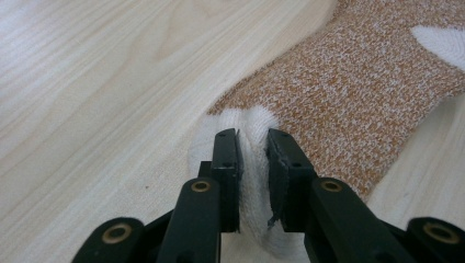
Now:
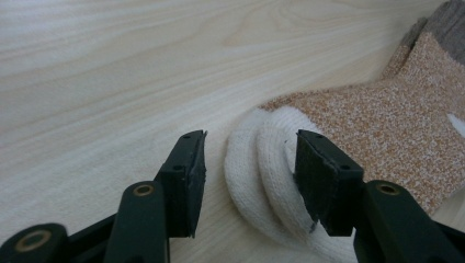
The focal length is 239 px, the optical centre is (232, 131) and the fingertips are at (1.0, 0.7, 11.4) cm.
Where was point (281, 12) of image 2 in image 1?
out of view
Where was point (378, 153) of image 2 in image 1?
[338, 102]
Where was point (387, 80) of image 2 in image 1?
[333, 22]
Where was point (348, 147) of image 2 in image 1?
[295, 112]
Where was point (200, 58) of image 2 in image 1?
[138, 84]
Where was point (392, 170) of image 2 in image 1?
[353, 116]
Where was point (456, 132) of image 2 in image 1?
[422, 48]
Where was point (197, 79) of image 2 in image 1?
[142, 106]
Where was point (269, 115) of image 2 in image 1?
[217, 120]
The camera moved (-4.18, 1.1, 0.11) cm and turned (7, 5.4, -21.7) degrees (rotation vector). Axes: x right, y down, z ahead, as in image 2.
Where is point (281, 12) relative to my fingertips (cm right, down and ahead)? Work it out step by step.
Same point in image 1: out of view, so can't triangulate
Depth ≈ 21.1 cm
Right of the camera = (x - centre x) * depth / focal length = (281 - 232) * 21.1 / 239 = 4.3 cm
Down from the camera = (y - centre y) * depth / focal length = (12 - 131) * 21.1 / 239 = -10.5 cm
From the fingertips = (right, down, depth) - fingertips = (4.3, -10.5, 21.1) - (1.0, 0.7, 11.4) = (3.3, -11.2, 9.7) cm
If I closed now, would that point be between the fingertips? no
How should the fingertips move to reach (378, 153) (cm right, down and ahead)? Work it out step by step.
Same point in image 1: (338, 102)
Lens distortion: small
Corrected for the turn = (338, 102) rotated by (-7, -5.4, 21.7) degrees = (310, 167)
Disparity in x = 310 - 378 = -68 px
Pixels from centre = 310 - 232 = 78 px
Depth = (focal length * move right - pixels from centre * move ahead) / disparity = (239 * (-4.18) - 78 * 0.11) / (-68) = (-999.02 - 8.58) / (-68) = -1007.6 / (-68) = 14.8 cm
Right of the camera = (x - centre x) * depth / focal length = (378 - 232) * 14.8 / 239 = 9.0 cm
Down from the camera = (y - centre y) * depth / focal length = (153 - 131) * 14.8 / 239 = 1.4 cm
From the fingertips = (right, down, depth) - fingertips = (9.0, 1.4, 14.8) - (1.0, 0.7, 11.4) = (8.0, 0.7, 3.4) cm
If I closed now, would that point be between the fingertips? no
